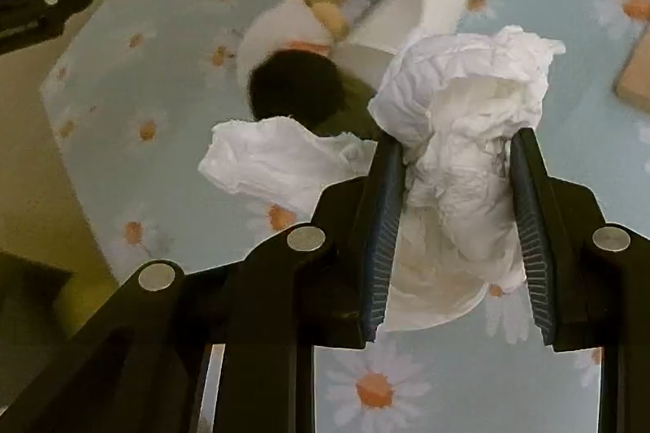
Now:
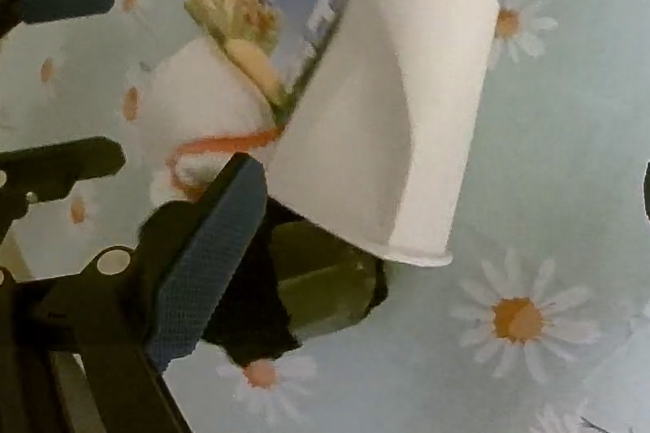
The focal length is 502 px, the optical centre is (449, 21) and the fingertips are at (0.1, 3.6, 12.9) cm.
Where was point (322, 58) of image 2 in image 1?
[373, 8]
